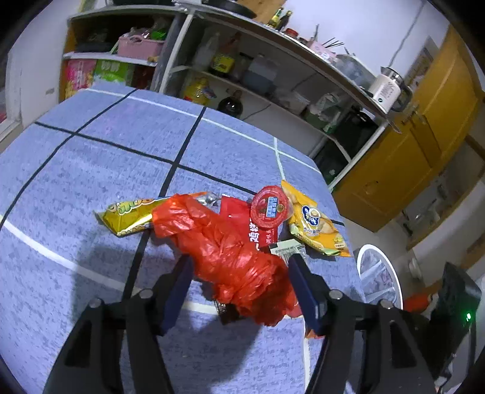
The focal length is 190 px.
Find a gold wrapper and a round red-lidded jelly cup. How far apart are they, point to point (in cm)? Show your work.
Gold wrapper: at (125, 218), depth ~ 13.3 cm
Round red-lidded jelly cup: at (270, 203), depth ~ 19.9 cm
Gap in the image plane ~ 12.8 cm
Depth gap = 19.9 - 13.3 = 6.6 cm
Distance = sqrt(gap in the image plane**2 + depth gap**2) = sqrt(12.8**2 + 6.6**2) = 14.4 cm
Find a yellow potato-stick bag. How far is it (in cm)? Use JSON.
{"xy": [310, 226], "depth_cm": 24.8}
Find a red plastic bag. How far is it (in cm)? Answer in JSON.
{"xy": [251, 279], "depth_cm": 11.9}
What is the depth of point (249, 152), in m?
0.311
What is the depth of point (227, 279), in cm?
11.8
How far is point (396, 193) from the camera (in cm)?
104.4
